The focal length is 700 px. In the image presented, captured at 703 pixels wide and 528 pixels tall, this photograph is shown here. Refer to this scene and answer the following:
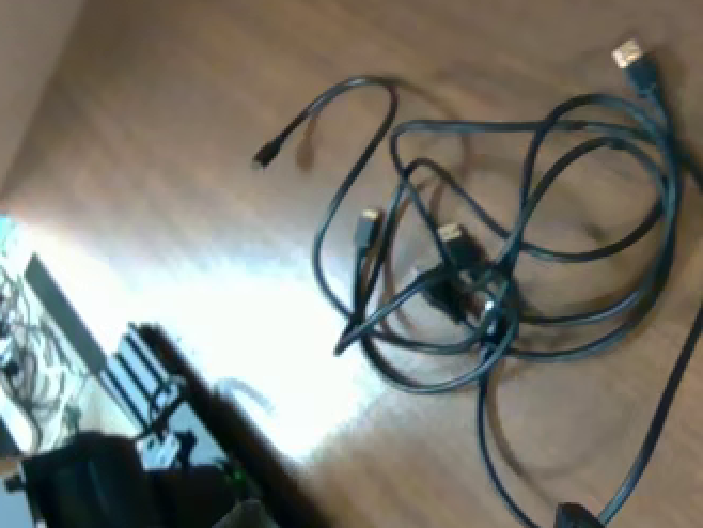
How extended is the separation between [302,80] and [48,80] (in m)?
0.414

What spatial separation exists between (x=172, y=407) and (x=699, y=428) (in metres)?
0.399

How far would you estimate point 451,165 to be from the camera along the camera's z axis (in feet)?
1.550

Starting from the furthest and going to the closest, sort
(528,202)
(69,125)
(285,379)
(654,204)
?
(69,125) > (285,379) > (528,202) > (654,204)

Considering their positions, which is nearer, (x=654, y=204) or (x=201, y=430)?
(x=654, y=204)

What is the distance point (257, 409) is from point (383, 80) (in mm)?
271

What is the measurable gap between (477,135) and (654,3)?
5.21 inches

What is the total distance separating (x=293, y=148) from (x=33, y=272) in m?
0.398

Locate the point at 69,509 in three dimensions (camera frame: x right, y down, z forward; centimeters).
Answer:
(-15.6, 13.7, 39.4)

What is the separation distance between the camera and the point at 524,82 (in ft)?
1.470

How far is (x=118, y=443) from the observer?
433 mm

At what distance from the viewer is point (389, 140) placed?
51.0 centimetres

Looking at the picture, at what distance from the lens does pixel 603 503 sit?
14.57 inches

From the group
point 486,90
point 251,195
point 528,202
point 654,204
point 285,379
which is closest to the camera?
point 654,204

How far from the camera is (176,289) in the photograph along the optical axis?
0.637 m

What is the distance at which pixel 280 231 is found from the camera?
0.566 metres

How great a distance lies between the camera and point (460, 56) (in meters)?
0.484

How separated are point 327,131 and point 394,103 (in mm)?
64

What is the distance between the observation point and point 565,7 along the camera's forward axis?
0.438m

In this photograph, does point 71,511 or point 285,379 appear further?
point 285,379

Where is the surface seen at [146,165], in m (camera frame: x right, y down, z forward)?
(-0.197, -0.094, 0.696)

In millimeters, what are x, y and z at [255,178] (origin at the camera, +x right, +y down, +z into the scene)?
(-79, -71, 595)
